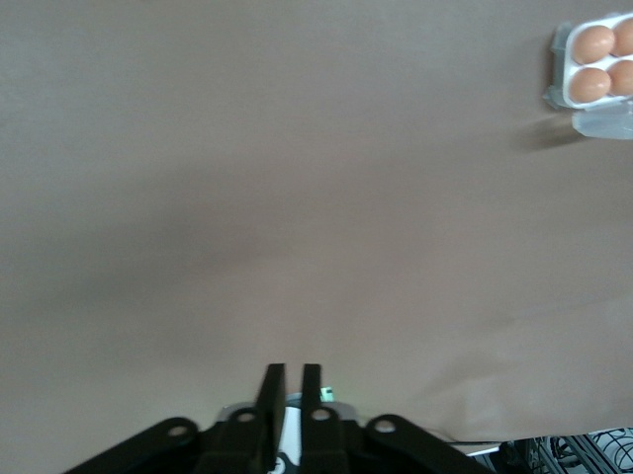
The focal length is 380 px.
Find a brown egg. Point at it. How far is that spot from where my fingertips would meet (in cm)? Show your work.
Where the fingertips would meet: pixel (295, 386), depth ≈ 16.4 cm
Brown egg: pixel (594, 41), depth ≈ 44.2 cm
Forward = object depth − fingertip depth = 44.2 − 16.4 = 27.8 cm
Right of the fingertips ≈ 33.0 cm
Down from the fingertips ≈ -29.4 cm
Distance = √(forward² + right² + down²) = √(27.8² + 33.0² + (-29.4)²) = 52.2 cm
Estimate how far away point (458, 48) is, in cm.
48.0
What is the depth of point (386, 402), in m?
0.704
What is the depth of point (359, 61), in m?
0.478
